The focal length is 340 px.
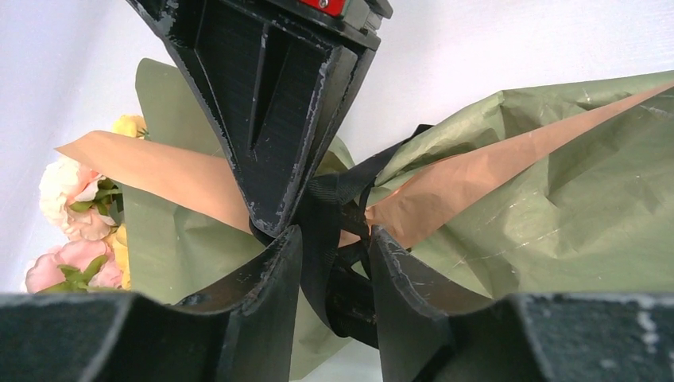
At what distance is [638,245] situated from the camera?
0.133 meters

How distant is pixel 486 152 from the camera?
144 mm

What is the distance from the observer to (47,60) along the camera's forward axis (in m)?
0.497

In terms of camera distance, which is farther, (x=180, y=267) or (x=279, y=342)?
(x=180, y=267)

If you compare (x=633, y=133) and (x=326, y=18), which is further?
(x=633, y=133)

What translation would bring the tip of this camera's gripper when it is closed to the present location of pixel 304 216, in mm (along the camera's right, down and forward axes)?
(-13, -8, -4)

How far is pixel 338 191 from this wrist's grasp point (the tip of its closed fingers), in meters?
0.018

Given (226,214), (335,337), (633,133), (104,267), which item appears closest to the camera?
(633,133)

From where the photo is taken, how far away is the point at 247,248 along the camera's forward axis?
0.653 feet

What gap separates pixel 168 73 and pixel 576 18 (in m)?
0.288

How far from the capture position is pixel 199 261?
196 mm

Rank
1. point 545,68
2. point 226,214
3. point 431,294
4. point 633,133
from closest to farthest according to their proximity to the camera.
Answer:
point 431,294 < point 633,133 < point 226,214 < point 545,68

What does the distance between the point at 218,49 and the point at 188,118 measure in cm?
13.7

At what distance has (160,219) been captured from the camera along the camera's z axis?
215mm

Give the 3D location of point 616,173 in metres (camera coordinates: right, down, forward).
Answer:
(0.109, -0.007, 0.132)

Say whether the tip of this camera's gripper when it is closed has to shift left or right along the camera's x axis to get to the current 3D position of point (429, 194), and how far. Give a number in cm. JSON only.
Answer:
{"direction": "right", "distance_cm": 4.4}

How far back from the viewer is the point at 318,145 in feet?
0.400

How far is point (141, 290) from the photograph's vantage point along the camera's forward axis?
212mm

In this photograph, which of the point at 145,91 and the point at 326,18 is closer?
the point at 326,18

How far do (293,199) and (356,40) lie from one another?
0.060 m

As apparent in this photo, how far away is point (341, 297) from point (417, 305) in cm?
10.2

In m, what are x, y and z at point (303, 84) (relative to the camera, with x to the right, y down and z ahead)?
(-0.011, -0.034, 0.108)

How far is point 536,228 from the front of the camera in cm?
14.7

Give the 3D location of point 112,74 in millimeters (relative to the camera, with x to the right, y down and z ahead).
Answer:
(-331, -172, 495)

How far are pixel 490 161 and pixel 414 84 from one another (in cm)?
15.1

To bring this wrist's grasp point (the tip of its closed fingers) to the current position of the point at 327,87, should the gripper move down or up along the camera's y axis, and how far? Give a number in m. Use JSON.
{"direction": "up", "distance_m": 0.050}
